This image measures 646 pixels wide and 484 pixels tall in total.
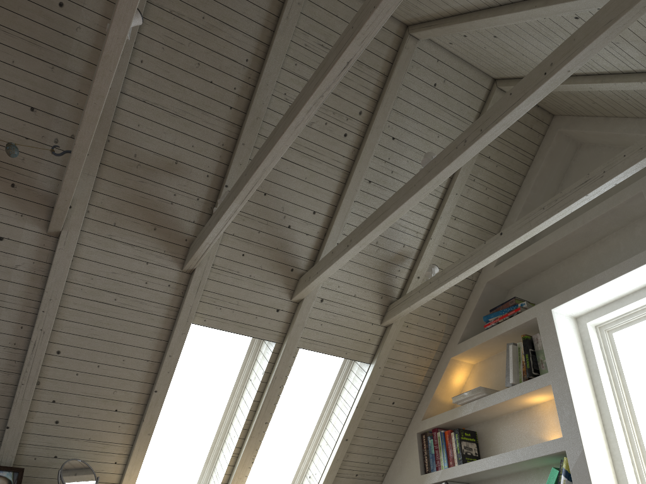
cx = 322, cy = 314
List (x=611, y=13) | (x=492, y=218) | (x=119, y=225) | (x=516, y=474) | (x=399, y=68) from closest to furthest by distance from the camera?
1. (x=611, y=13)
2. (x=119, y=225)
3. (x=399, y=68)
4. (x=516, y=474)
5. (x=492, y=218)

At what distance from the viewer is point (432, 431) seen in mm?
3486

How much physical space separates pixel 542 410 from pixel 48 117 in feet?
9.12

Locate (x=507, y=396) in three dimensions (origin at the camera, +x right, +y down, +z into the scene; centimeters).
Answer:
(100, 45, 301)

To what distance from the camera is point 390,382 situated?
345 centimetres

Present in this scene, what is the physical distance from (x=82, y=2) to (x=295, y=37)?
2.88ft

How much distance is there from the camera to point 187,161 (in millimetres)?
2511

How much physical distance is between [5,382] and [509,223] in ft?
9.22

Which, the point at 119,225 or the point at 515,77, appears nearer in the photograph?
the point at 119,225

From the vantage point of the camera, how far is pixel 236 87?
2474 millimetres

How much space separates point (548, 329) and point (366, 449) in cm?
138

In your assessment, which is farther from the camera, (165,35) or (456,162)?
(165,35)

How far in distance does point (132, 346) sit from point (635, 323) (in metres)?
2.52

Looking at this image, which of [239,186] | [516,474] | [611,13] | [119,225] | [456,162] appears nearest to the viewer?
[611,13]

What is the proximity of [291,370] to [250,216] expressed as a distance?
43.7 inches

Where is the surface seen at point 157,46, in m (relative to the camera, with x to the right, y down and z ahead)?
(-0.69, -1.11, 2.30)

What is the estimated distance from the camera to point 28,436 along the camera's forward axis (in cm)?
269

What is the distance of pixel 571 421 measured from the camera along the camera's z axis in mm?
2650

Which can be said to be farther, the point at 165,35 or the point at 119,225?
the point at 119,225

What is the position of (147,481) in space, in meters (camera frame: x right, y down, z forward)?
(-1.06, 1.01, 3.34)

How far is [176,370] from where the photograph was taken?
10.3 feet

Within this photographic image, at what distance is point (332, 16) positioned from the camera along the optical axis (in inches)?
99.2

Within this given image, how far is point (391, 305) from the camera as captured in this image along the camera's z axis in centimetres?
321
